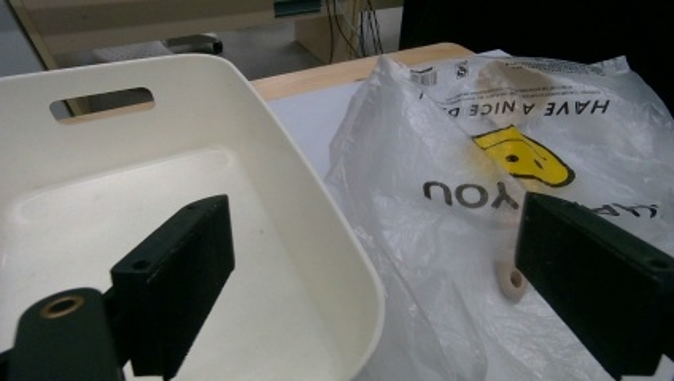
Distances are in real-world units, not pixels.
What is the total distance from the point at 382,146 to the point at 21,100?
289 mm

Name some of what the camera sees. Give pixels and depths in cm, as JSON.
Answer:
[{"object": "bag", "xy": [507, 143], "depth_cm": 33.4}]

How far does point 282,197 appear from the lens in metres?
0.242

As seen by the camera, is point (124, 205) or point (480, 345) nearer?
point (480, 345)

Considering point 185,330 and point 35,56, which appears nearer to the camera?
point 185,330

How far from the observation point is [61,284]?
0.228 m

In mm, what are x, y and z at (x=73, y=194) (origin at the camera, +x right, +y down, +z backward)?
(-219, 3, -284)

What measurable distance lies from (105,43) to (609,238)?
1.485 metres

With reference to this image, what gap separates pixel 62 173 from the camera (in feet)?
0.934

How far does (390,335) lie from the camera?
0.718 ft

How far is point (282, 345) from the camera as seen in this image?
0.685 feet

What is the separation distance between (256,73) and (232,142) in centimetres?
159.1

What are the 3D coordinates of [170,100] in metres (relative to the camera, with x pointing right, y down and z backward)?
(-0.142, -0.077, -0.292)

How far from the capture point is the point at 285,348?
207 millimetres

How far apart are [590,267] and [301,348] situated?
175 mm

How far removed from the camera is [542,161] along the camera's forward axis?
32.8cm

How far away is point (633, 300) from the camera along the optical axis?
0.208 ft

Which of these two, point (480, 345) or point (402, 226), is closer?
point (480, 345)
